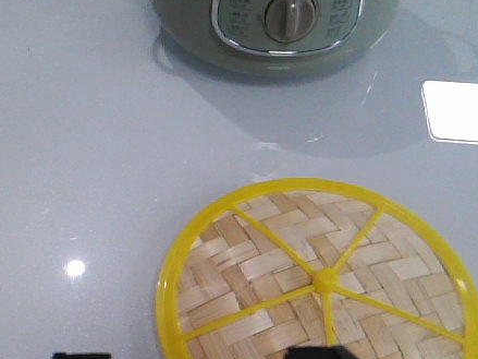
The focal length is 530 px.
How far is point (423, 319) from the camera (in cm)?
35.1
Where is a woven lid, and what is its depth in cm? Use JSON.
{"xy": [321, 310], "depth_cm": 34.2}
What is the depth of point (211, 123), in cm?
48.3
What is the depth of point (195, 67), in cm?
52.4
